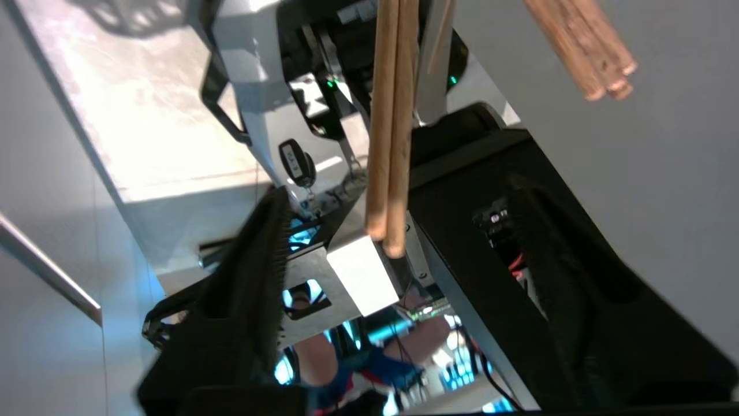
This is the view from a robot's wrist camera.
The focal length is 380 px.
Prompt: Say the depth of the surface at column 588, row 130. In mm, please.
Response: 182

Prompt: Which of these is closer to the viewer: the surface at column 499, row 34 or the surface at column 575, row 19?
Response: surface at column 575, row 19

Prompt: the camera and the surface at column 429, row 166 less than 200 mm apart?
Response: no

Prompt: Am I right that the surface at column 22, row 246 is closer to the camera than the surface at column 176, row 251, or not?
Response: yes

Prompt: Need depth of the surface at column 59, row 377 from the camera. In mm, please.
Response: 434

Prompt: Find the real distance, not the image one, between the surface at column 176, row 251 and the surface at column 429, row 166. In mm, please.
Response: 1175

